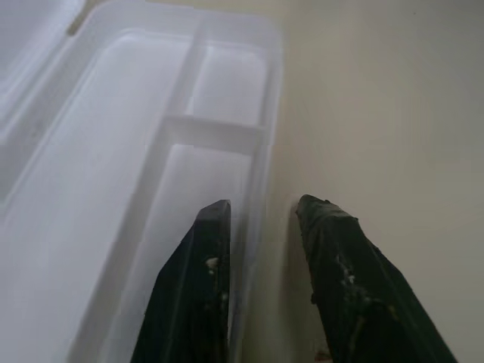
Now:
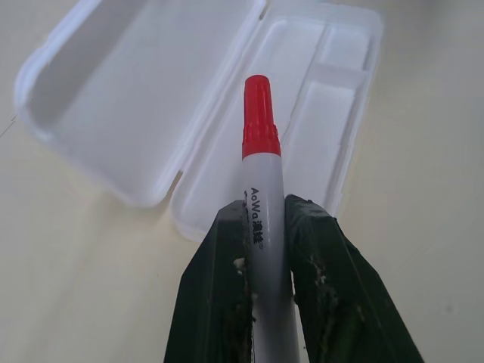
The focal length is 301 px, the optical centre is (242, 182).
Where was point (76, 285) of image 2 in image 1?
out of view
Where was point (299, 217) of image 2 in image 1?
on the gripper
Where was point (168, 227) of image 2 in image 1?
out of view
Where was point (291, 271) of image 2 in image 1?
on the gripper
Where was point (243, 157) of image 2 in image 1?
moved
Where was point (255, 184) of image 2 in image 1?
moved
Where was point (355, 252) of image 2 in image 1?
on the gripper
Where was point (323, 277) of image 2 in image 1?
on the gripper
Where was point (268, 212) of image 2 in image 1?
moved
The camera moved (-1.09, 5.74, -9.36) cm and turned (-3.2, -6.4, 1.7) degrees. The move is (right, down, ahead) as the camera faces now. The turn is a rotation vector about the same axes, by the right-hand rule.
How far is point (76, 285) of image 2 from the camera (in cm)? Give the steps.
Same point in image 1: out of view, so can't triangulate
Depth ≈ 18.2 cm
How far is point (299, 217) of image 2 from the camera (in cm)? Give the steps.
Same point in image 1: it moves with the camera, so can't triangulate
Depth ≈ 8.2 cm
